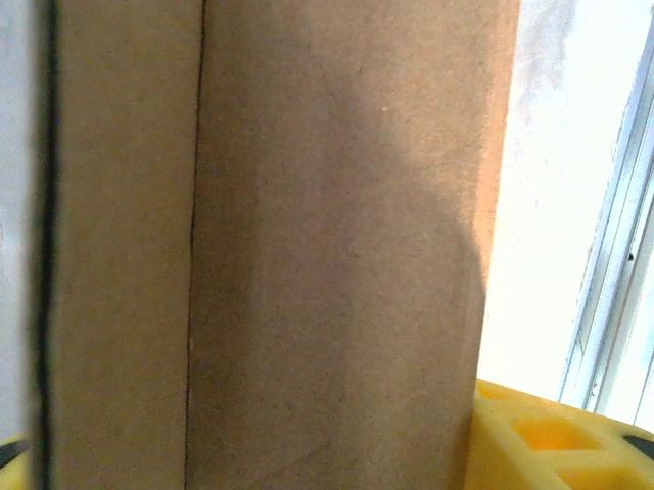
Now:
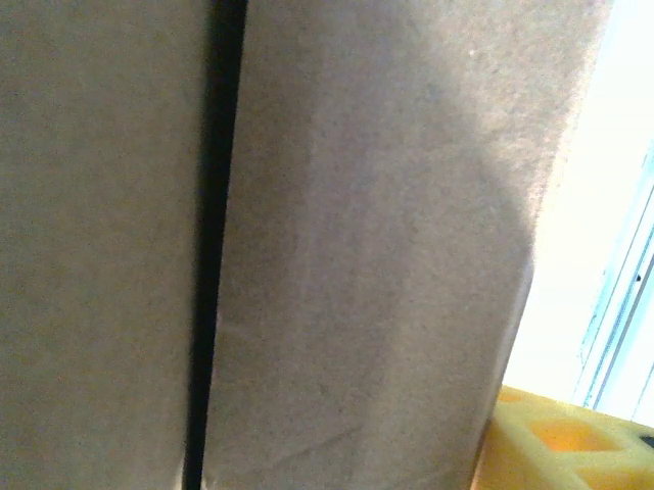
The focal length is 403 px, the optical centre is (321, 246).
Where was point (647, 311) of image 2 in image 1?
[643, 292]
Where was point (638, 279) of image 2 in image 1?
[630, 258]
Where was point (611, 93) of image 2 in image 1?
[581, 67]
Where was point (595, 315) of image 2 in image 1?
[590, 298]
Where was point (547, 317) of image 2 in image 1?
[537, 303]
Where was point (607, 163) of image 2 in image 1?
[584, 139]
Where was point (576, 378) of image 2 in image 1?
[575, 367]
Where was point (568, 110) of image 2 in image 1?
moved
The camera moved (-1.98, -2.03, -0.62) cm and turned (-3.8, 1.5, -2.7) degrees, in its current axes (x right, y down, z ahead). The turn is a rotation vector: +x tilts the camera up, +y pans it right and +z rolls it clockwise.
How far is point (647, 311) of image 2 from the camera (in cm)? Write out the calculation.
Same point in image 1: (643, 292)
Lens distortion: small
Without the rotation = (643, 292) rotated by (3.8, -1.5, 2.7) degrees = (622, 279)
Parallax in y = 279 - 311 = -32 px
Pixels from centre = 279 - 246 = 33 px
Depth = (focal length × move down - pixels from centre × move ahead) / parallax = (403 × (-2.03) - 33 × (-0.62)) / (-32) = (-818.09 - (-20.46)) / (-32) = -797.63 / (-32) = 24.9 cm
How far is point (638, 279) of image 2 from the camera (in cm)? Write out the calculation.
Same point in image 1: (630, 258)
Lens distortion: small
Without the rotation = (630, 258) rotated by (3.8, -1.5, 2.7) degrees = (613, 245)
Parallax in y = 245 - 279 = -34 px
Pixels from centre = 245 - 246 = -1 px
Depth = (focal length × move down - pixels from centre × move ahead) / parallax = (403 × (-2.03) - (-1) × (-0.62)) / (-34) = (-818.09 - 0.62) / (-34) = -818.71 / (-34) = 24.1 cm
